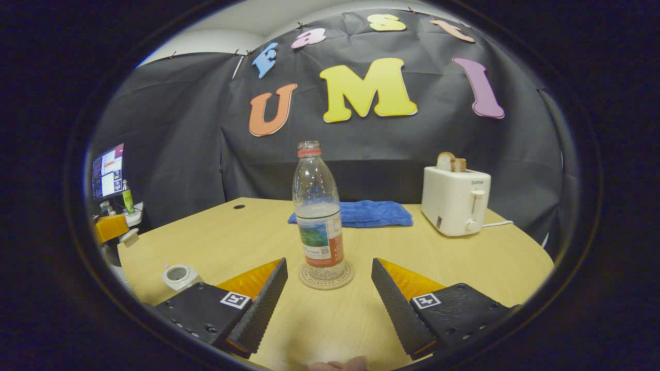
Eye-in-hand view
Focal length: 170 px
<question>Give the depth of pixel (348, 234) relative to the camera. No need to be exact.</question>
<answer>About 15 inches</answer>
<question>Give the 3D distance separating pixel (301, 125) and pixel (257, 143). No need to be exact.</question>
<answer>About 12 inches</answer>
<question>Would you say pixel (263, 203) or pixel (308, 232) is farther from the camera?</question>
<answer>Pixel (263, 203)</answer>
<question>Pixel (257, 143) is how far from the camera? No need to be exact.</question>
<answer>About 31 inches</answer>
<question>Estimate the true distance between pixel (348, 234) and pixel (308, 232). No need to be exact.</question>
<answer>About 8 inches</answer>
